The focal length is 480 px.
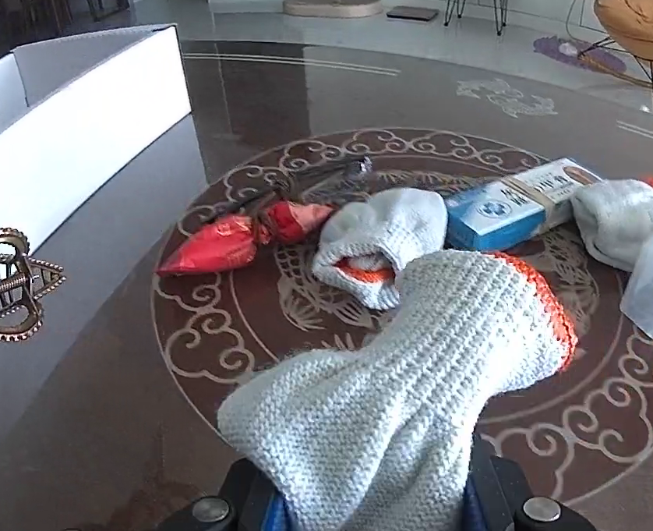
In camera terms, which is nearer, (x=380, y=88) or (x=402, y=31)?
(x=380, y=88)

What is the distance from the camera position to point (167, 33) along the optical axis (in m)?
0.418

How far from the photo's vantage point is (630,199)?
27.0cm

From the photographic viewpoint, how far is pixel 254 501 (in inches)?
3.15

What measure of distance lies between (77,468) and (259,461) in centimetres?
18.4

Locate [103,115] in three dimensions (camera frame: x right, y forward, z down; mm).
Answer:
(-199, 378, -134)

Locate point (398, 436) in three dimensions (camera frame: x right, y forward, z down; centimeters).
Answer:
(1.4, 8.8, 3.3)

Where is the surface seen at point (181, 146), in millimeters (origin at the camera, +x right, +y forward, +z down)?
(-139, 435, -113)

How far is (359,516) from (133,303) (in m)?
0.247

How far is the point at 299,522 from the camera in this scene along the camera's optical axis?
82mm

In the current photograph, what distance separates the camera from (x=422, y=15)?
245.5 centimetres

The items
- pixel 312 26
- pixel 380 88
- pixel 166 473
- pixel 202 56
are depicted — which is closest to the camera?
pixel 166 473

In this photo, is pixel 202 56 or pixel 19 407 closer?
pixel 19 407

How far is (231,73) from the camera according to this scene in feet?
1.871

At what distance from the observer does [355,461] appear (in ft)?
0.279

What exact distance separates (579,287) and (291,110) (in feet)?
1.072

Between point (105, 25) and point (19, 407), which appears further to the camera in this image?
point (105, 25)

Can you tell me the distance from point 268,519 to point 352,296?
209 millimetres

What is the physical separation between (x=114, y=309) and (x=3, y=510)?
14.6cm

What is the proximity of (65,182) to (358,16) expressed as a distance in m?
2.589

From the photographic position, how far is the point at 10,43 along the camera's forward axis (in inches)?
137.63

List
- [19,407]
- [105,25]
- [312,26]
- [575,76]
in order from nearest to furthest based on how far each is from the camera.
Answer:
[19,407] < [575,76] < [312,26] < [105,25]

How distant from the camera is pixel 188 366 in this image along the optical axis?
254 mm
